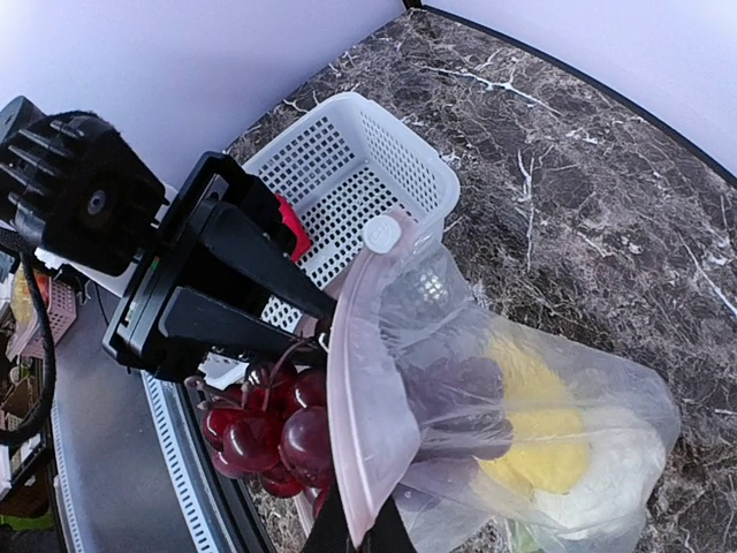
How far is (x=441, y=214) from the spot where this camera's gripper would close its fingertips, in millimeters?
288

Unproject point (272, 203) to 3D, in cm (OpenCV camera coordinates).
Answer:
(-4.4, -3.8, 19.6)

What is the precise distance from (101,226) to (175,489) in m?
0.53

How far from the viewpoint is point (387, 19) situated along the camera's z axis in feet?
2.36

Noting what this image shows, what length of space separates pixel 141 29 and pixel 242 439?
72.4cm

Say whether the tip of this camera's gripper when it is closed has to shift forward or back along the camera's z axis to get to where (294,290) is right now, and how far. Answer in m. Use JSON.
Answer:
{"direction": "forward", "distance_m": 0.046}

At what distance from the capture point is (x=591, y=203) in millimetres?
396

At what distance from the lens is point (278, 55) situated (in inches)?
27.04

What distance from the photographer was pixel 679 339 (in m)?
0.30

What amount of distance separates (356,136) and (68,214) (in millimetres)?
483

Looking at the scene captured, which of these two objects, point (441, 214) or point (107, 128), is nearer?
point (107, 128)

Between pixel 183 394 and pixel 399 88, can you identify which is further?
pixel 399 88

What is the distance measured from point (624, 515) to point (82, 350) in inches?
37.41

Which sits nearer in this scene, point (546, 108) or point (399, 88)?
point (546, 108)

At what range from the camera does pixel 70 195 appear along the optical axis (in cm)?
7.8

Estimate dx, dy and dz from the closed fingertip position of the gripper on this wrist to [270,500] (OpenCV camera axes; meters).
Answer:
(-0.105, 0.214, 0.319)

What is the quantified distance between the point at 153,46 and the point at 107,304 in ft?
1.72

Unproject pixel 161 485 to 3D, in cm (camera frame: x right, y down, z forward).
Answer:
(-29.4, 31.2, 48.6)

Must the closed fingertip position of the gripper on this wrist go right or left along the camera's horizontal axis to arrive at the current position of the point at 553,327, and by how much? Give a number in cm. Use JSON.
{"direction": "right", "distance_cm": 19.8}

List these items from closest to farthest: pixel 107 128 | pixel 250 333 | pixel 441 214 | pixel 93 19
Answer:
pixel 107 128 < pixel 250 333 < pixel 441 214 < pixel 93 19

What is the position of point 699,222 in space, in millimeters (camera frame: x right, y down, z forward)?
(387, -62, 327)

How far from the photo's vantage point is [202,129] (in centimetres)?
73.0

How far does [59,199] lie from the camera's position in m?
0.07

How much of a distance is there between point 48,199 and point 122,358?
0.288 ft

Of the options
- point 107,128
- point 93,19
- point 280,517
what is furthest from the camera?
point 93,19

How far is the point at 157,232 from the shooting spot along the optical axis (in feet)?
0.49

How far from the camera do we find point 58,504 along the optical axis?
575mm
